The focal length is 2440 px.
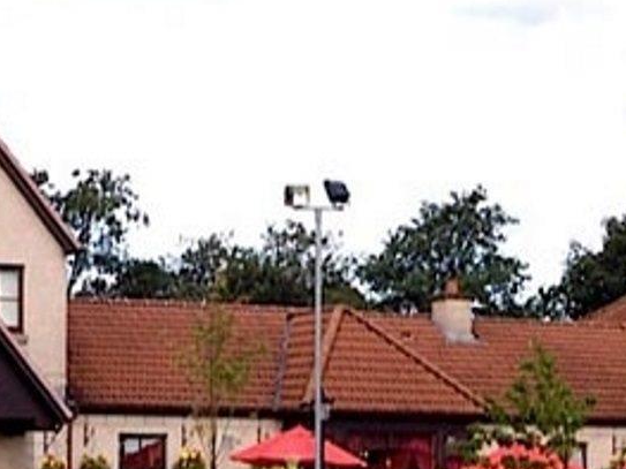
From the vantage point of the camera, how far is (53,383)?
45.4 metres

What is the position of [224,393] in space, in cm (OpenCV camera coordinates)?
(-169, 303, 4627)

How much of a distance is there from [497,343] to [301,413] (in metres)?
7.55

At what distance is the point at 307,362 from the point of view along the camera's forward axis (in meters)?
48.9

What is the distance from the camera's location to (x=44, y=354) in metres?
45.3

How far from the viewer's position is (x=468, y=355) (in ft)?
173

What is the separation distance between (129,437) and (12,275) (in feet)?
13.8

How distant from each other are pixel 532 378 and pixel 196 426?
1416 cm

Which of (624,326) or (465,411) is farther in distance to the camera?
(624,326)

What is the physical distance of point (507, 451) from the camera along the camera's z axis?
115 feet

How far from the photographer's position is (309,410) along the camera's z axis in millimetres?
47426

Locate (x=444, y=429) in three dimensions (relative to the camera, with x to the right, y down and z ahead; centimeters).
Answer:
(262, 388, 4854)

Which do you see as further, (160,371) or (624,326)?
(624,326)

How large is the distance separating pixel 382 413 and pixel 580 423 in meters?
14.4

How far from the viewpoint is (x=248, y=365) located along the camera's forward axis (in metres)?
47.2

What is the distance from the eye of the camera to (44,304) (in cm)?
4523

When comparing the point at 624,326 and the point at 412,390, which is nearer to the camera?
the point at 412,390

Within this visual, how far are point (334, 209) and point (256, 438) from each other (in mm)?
9667

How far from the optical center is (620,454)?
51.9m

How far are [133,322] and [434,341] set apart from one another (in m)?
6.99

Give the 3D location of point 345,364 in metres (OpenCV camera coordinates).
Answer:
(0.65, 2.60, 48.71)
